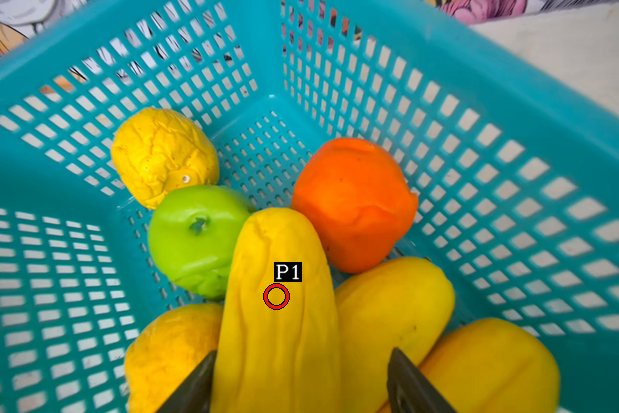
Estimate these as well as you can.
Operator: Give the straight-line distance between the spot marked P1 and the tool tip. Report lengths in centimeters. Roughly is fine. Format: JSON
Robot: {"value_cm": 3}
